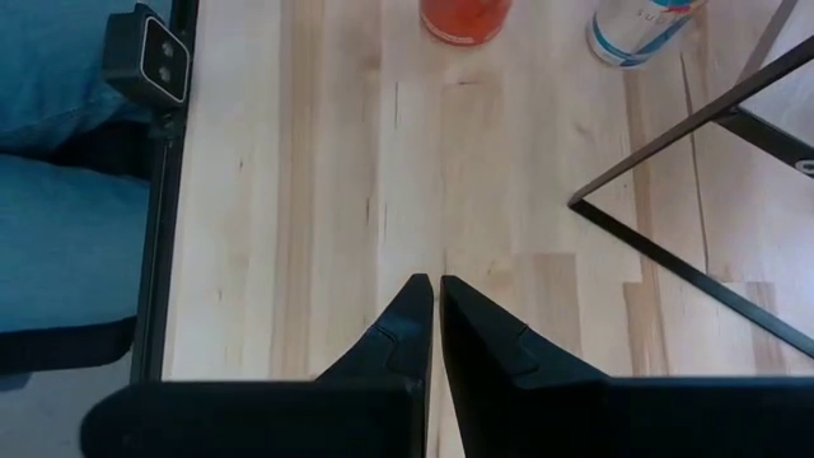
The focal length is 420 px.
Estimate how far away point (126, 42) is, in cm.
25.1
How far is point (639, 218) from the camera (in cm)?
28.3
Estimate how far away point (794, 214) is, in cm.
28.3
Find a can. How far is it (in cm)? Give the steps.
Position in the image: (464, 20)
Edges: (424, 22), (503, 22)
Size in the image = 503 - 424 = 79 px
Real size ~ 5.5 cm
Depth = focal length * real size / size in the image = 420 * 5.5 / 79 = 29.2 cm
